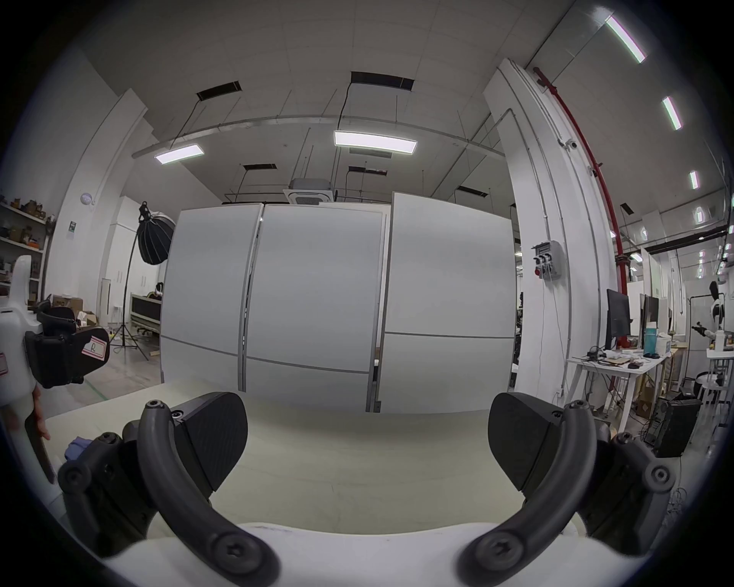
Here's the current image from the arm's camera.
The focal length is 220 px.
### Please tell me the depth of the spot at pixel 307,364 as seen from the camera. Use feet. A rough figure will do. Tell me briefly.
Around 5 feet.

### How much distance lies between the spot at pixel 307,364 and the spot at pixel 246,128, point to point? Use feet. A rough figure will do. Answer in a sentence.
They're about 21 feet apart.

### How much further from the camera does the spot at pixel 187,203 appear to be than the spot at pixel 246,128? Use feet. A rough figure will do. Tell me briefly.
6 feet farther.

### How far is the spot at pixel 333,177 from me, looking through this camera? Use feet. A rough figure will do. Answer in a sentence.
It's 21 feet away.

